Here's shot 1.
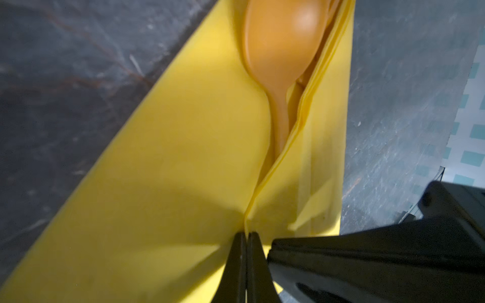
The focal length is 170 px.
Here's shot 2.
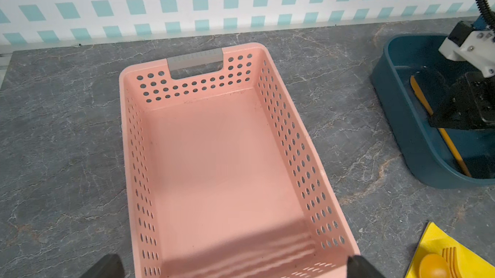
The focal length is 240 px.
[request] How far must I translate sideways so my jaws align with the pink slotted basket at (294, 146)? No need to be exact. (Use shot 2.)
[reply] The side-to-side move that centers the gripper on the pink slotted basket at (294, 146) is 85 mm to the right.
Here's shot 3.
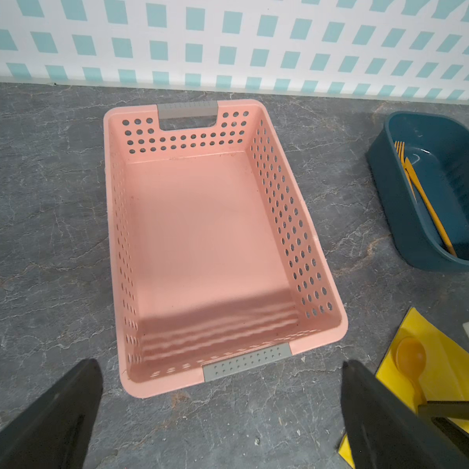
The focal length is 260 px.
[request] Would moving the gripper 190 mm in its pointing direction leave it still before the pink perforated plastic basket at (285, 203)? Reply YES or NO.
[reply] YES.
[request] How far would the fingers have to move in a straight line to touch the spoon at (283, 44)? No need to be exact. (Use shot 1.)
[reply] From the end effector fingertips to the spoon at (283, 44) it is 95 mm.
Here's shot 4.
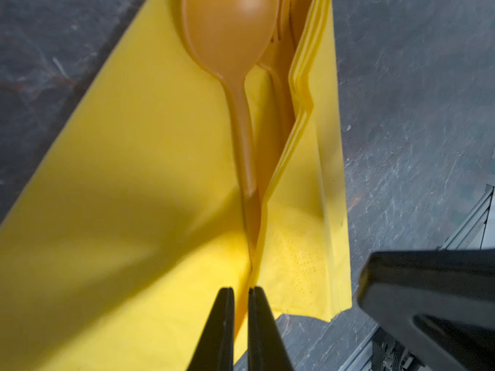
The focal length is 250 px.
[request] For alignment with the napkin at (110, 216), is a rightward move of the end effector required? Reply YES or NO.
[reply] NO.
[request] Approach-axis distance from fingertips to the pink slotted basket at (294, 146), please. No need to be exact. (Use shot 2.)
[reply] The approach-axis offset between the TCP and the pink slotted basket at (294, 146) is 218 mm.
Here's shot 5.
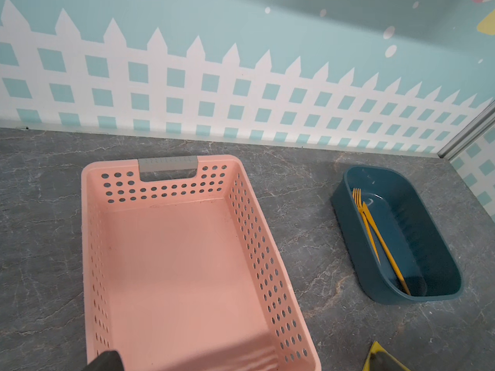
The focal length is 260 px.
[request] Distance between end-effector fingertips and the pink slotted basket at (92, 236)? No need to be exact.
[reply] Distance from the claw tips to the pink slotted basket at (92, 236) is estimated at 263 mm.
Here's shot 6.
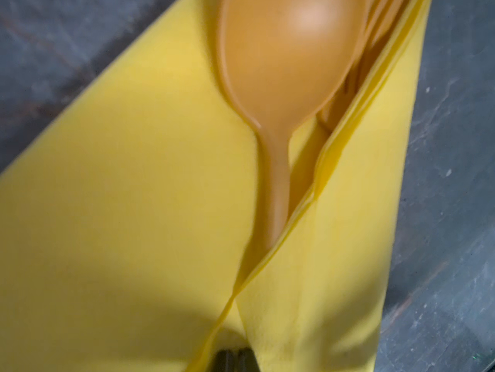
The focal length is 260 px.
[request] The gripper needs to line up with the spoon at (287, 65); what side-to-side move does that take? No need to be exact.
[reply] The off-center distance of the spoon at (287, 65) from the gripper centerline is 15 mm to the right.
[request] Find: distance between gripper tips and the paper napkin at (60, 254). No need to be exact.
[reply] The paper napkin at (60, 254) lies roughly 67 mm from the fingertips.
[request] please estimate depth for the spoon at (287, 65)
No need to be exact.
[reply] From the viewpoint of this photo, the spoon at (287, 65) is 68 mm away.
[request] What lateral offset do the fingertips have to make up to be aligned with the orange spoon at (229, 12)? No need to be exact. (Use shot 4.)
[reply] In the left-right direction, the orange spoon at (229, 12) is displaced from the claw by 2 mm to the left.
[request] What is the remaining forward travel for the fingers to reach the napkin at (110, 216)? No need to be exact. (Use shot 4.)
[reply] For the fingertips to be even with the napkin at (110, 216), the arm must advance 11 mm.
